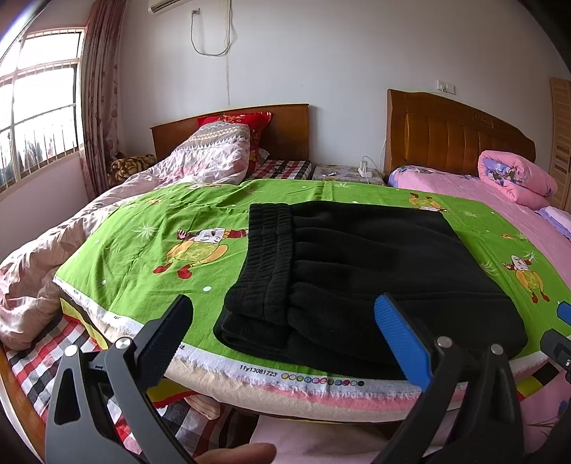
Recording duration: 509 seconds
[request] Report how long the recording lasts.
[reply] 509 seconds
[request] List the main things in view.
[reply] Green sheet, dark cloth, pale quilt, pillows, headboards, curtain, window, gripper fingers
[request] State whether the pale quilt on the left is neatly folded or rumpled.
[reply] Rumpled
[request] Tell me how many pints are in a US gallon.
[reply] 8 pints
[request] Tell me how far into the scene the surface at (158, 105) sits, measured from the camera. Give it in feet. A rough figure will do.
[reply] 5 ft
[request] Looking at this photo, what's the depth of the rumpled pale quilt seen at (200, 164), in feet? A rough figure will do.
[reply] 4 ft
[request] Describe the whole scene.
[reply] This is a bedroom with pale walls, a barred window on the left and two wooden headboards. A green sheet with cartoon prints is spread in front, with a dark folded cloth lying on it. Black gripper fingers with blue pads show along the bottom and right edges.
